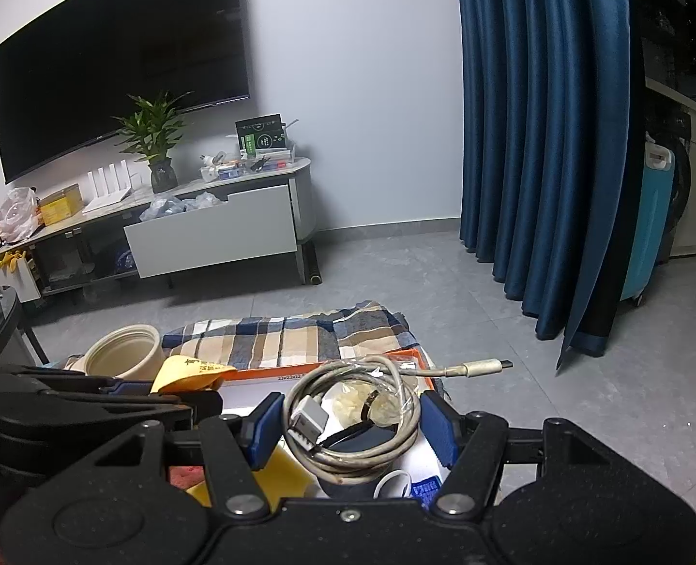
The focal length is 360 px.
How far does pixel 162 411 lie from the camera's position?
11.7 cm

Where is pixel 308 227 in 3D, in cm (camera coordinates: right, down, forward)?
(-15.3, -21.4, 137.7)

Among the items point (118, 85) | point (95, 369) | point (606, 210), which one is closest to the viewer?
point (95, 369)

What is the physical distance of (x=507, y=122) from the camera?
1.084 meters

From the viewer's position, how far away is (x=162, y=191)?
1290 millimetres

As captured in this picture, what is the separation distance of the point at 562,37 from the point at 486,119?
1.862ft

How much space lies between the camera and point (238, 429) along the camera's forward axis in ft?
0.321

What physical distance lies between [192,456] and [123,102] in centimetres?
174.2

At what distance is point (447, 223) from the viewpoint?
1808mm

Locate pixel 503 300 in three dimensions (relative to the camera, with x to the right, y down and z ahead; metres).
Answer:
(0.565, 0.057, 1.221)

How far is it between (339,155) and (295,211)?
48.1cm

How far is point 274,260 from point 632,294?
155.1 centimetres

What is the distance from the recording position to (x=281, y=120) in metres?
1.369

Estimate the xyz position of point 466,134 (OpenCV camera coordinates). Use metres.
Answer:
(0.514, -0.658, 1.416)

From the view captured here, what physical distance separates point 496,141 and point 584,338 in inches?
31.39

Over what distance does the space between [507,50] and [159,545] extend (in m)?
1.360

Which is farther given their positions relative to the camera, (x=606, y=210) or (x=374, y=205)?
(x=374, y=205)

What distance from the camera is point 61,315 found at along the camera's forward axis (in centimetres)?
141.6

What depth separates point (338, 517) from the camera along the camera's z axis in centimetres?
5.1

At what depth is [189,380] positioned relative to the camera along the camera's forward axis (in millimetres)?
161

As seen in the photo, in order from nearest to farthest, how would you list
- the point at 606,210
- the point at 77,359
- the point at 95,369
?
1. the point at 95,369
2. the point at 77,359
3. the point at 606,210

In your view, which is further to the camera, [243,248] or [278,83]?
[278,83]

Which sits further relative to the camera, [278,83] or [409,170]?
[409,170]
